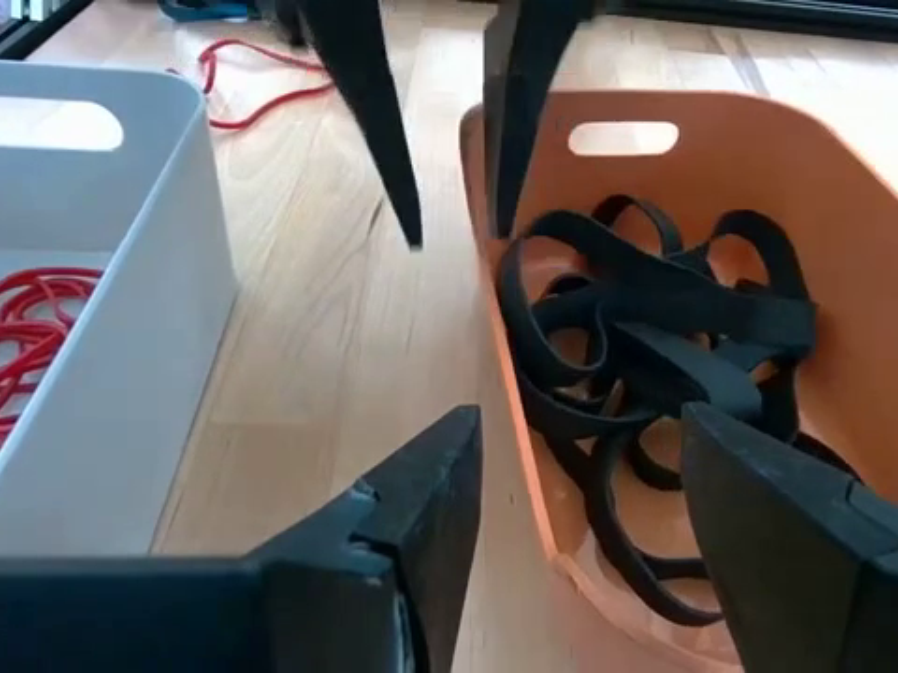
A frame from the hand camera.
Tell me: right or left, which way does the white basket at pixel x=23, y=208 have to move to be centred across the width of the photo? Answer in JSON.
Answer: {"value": "right"}
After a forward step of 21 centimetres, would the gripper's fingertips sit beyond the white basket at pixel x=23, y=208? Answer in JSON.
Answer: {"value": true}
